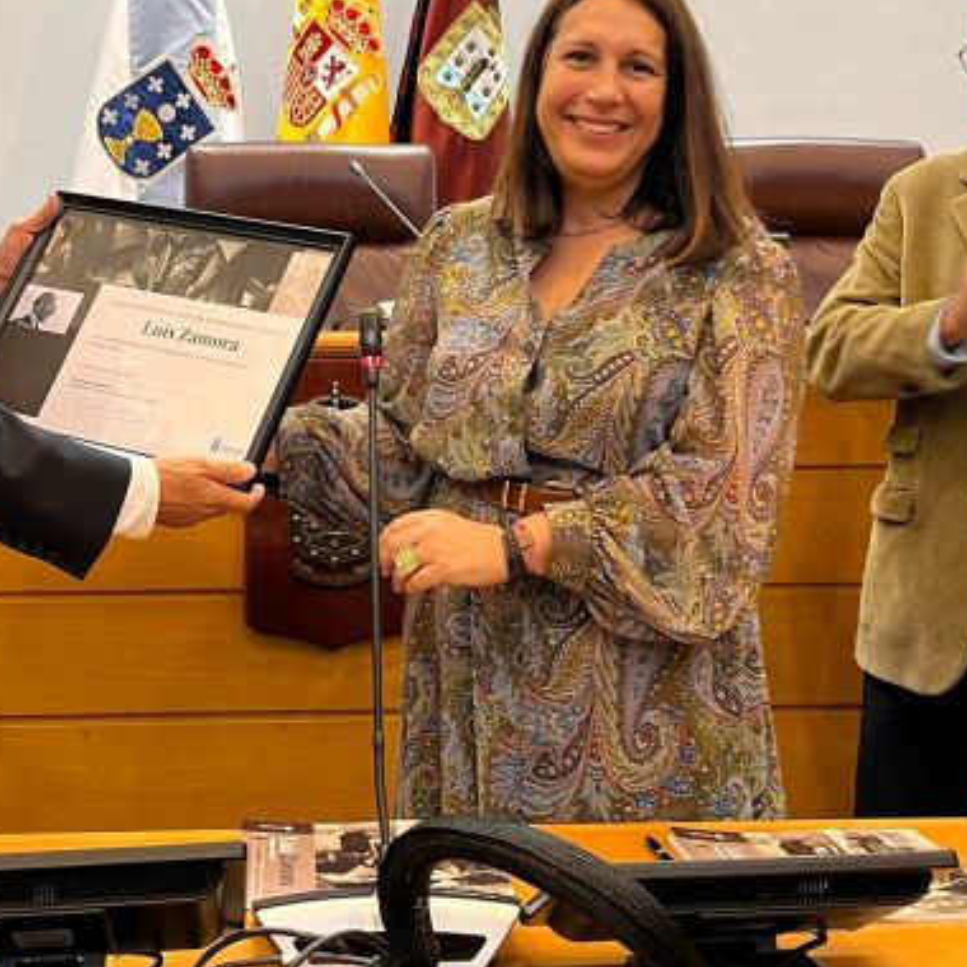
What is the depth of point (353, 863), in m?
1.30
